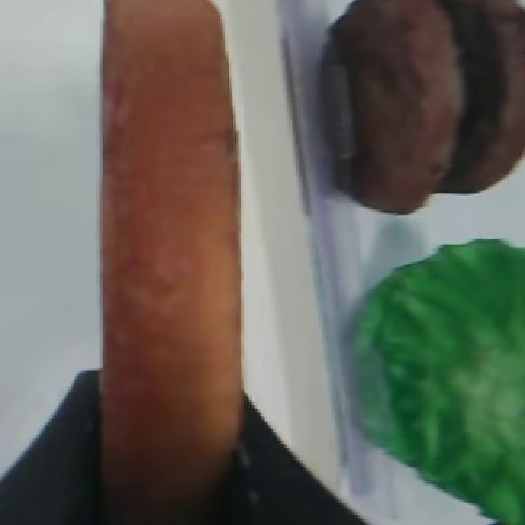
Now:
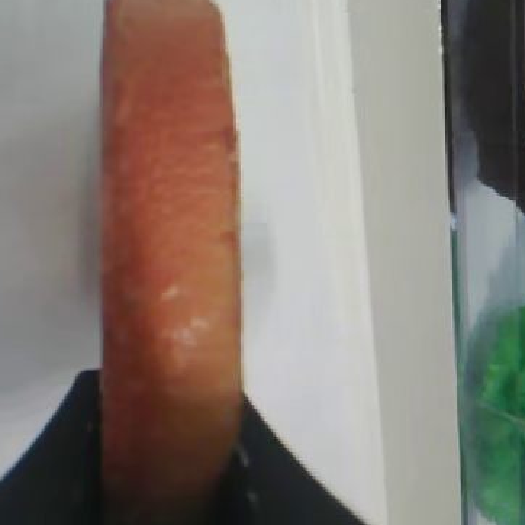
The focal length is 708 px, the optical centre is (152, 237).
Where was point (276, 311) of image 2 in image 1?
hidden
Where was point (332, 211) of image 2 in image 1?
hidden
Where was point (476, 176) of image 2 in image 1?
[333, 182]
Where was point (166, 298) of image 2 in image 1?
moved
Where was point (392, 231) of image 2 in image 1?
[271, 216]
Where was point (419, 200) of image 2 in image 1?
[285, 194]
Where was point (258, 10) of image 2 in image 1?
hidden
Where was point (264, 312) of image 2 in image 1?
hidden
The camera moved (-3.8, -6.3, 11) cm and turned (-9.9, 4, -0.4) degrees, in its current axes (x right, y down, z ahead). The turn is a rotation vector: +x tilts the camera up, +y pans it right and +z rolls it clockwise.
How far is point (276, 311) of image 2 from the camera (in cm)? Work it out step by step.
In image 1: hidden, so can't triangulate
Depth by eye: about 20.1 cm
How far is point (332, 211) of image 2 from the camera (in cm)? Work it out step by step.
In image 1: hidden, so can't triangulate
Depth by eye: about 20.2 cm
